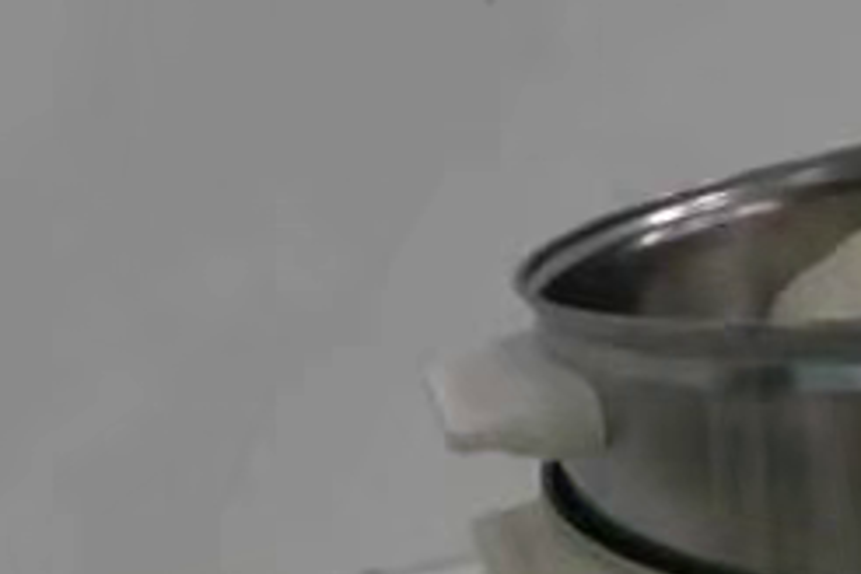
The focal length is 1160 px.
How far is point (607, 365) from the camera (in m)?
0.323
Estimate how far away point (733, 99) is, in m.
0.658
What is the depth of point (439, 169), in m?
0.666
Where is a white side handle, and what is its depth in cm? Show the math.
Pixel: (523, 407)
Endpoints: (446, 429), (586, 383)
Size in the image = √((586 - 446)² + (429 - 383)²) = 147 px
Physical size ≈ 4.3 cm
Distance = focal length × physical size / size in the image = 1160 × 4.3 / 147 = 33.9 cm
